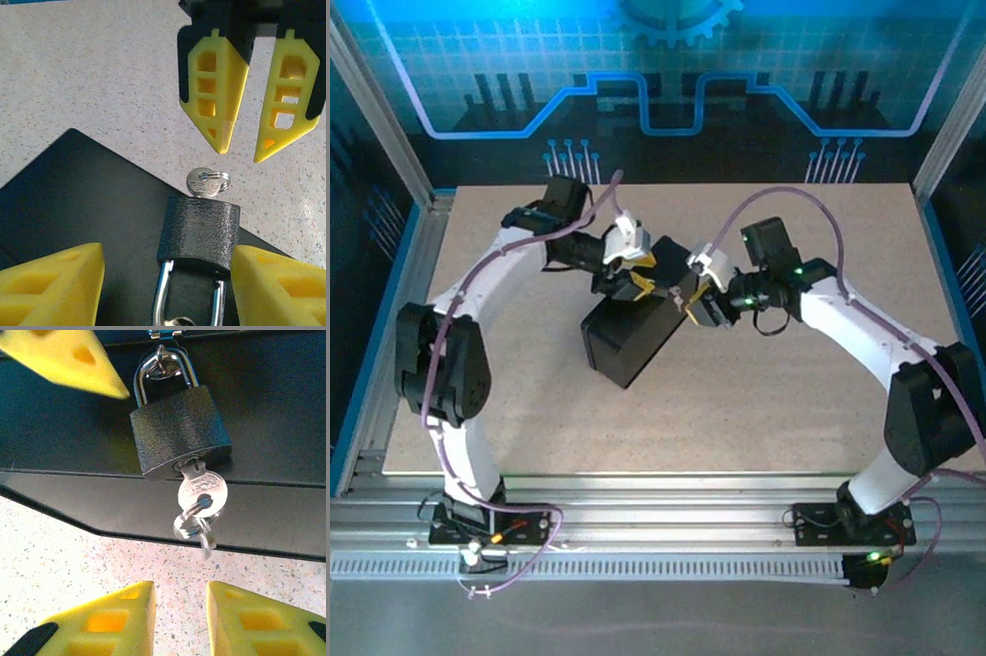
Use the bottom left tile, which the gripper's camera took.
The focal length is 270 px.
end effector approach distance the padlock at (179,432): 0.9 inches
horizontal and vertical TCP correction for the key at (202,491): 0.3 inches to the right / 1.4 inches up
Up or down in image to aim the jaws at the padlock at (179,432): up
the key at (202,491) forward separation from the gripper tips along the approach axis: 0.4 inches
